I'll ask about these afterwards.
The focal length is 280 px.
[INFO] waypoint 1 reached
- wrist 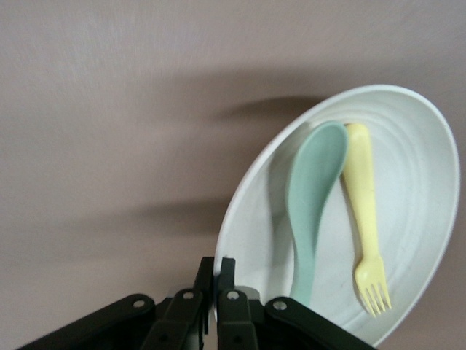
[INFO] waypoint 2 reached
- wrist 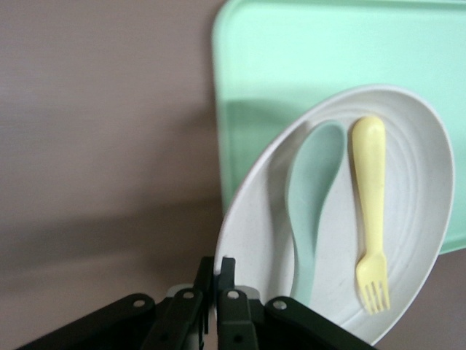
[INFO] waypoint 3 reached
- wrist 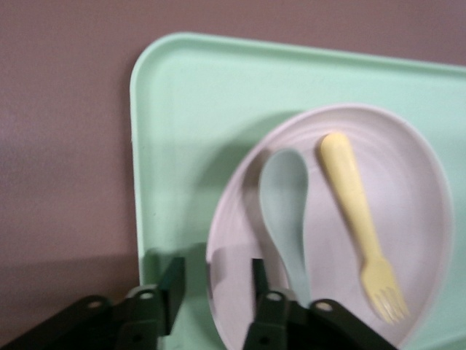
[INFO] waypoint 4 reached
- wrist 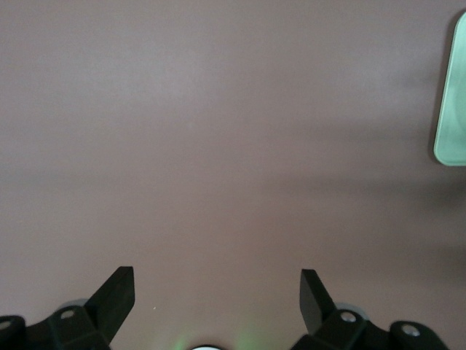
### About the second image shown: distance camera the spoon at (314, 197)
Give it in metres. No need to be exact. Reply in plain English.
The camera sees the spoon at (314, 197) at a depth of 0.19 meters.

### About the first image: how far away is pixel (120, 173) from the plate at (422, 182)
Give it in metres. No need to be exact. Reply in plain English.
The plate at (422, 182) and pixel (120, 173) sit about 0.23 meters from each other.

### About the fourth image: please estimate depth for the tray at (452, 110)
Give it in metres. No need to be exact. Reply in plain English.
The camera sees the tray at (452, 110) at a depth of 0.50 meters.

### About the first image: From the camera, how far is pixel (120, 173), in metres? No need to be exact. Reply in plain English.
Measured from the camera, pixel (120, 173) is 0.21 meters away.

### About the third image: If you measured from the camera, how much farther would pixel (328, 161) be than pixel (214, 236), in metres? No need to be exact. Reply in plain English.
From the camera, pixel (328, 161) is more distant than pixel (214, 236) by 0.04 meters.

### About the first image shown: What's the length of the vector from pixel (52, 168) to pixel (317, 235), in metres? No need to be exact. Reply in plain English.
Pixel (52, 168) and pixel (317, 235) sit about 0.19 meters from each other.

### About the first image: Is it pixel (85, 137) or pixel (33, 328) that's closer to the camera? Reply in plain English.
Between pixel (85, 137) and pixel (33, 328), the one more in the foreground is pixel (85, 137).

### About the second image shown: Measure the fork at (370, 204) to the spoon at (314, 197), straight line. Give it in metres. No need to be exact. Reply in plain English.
distance from the fork at (370, 204) to the spoon at (314, 197) is roughly 0.05 meters

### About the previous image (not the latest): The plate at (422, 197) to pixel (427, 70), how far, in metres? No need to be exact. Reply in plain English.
A string stretched from the plate at (422, 197) to pixel (427, 70) would measure 0.11 meters.

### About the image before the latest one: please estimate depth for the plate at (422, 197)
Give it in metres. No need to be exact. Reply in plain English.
Measured from the camera, the plate at (422, 197) is 0.23 meters away.

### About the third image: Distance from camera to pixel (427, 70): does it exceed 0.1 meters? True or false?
true

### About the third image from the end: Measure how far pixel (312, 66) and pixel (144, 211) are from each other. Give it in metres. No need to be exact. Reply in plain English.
The straight-line distance between pixel (312, 66) and pixel (144, 211) is 0.18 meters.

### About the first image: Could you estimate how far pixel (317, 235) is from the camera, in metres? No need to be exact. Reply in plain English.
The depth of pixel (317, 235) is 0.19 meters.

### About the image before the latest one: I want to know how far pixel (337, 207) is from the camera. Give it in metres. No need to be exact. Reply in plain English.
The photo places pixel (337, 207) at a depth of 0.20 meters.

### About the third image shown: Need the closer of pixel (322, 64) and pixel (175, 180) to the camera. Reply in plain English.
Looking at pixel (322, 64) and pixel (175, 180), what sits nearer the lens is pixel (175, 180).

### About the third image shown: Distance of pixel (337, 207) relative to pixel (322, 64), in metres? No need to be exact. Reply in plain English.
The Euclidean distance from pixel (322, 64) to pixel (337, 207) measures 0.10 meters.

